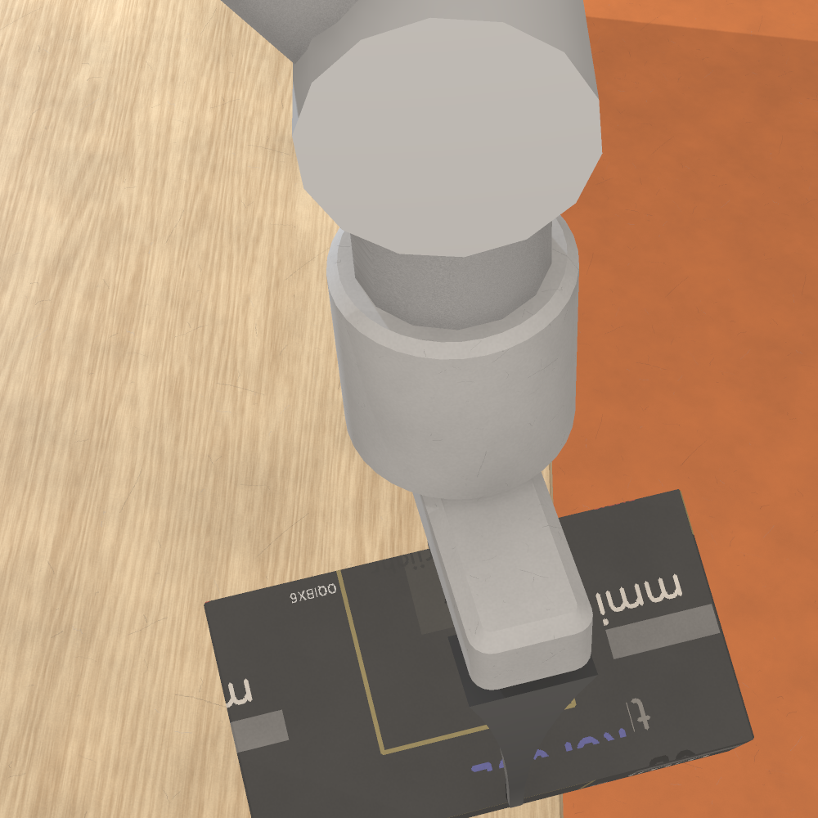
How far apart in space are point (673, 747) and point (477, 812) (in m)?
0.070

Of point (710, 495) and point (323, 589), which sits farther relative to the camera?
point (710, 495)

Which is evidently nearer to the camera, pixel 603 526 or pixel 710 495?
pixel 603 526

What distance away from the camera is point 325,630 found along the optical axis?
2.041 feet

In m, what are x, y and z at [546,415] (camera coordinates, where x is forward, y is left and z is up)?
(0.488, -0.036, -0.002)

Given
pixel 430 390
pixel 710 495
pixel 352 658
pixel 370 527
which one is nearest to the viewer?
pixel 430 390

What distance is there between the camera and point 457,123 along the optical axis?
389 mm

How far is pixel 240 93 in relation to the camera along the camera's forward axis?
3.607 ft

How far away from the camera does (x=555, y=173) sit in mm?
401

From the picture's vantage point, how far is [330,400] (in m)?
0.944

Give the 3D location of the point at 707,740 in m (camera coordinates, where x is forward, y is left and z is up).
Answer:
(0.618, -0.099, -0.111)

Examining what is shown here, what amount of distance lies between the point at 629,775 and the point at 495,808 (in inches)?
1.93

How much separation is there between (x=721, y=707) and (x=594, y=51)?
1.680m

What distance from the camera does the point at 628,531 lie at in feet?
2.088

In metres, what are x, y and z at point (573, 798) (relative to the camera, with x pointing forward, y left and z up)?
(1.529, -0.136, -0.321)

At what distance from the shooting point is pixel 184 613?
84.8cm

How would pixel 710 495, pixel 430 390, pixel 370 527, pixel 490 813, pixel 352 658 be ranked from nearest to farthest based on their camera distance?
pixel 430 390, pixel 352 658, pixel 490 813, pixel 370 527, pixel 710 495

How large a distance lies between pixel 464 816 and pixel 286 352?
0.382 meters

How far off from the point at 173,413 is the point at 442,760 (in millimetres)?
359

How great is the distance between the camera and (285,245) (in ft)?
3.336

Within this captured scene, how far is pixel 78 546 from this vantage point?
34.09 inches

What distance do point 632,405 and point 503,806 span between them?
122.8cm
